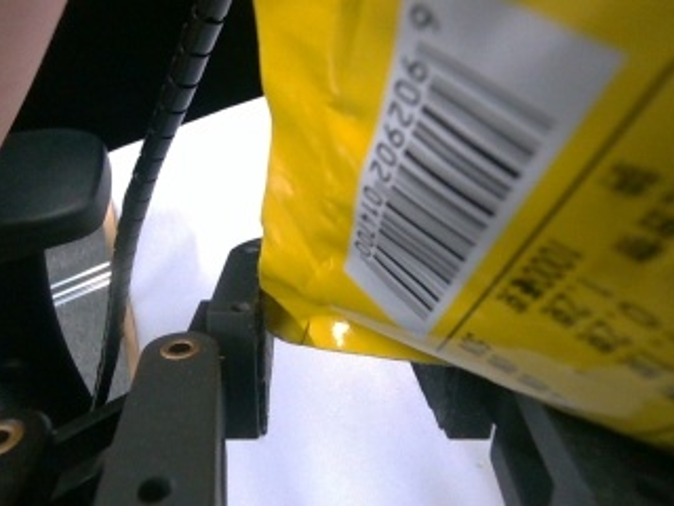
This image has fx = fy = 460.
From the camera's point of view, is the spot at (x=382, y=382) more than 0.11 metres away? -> Yes
